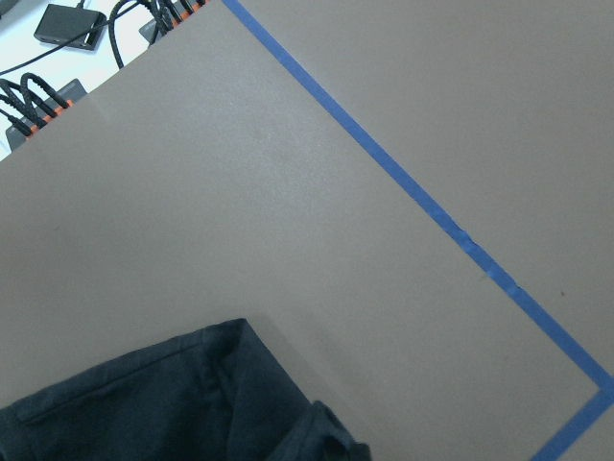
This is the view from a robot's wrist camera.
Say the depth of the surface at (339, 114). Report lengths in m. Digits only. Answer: 0.332
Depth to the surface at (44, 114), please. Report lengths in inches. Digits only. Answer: 17.7
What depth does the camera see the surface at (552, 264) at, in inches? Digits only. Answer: 11.3
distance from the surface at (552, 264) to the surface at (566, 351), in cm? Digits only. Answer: 5.4
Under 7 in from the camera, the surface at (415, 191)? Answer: No
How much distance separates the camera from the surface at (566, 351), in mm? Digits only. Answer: 271
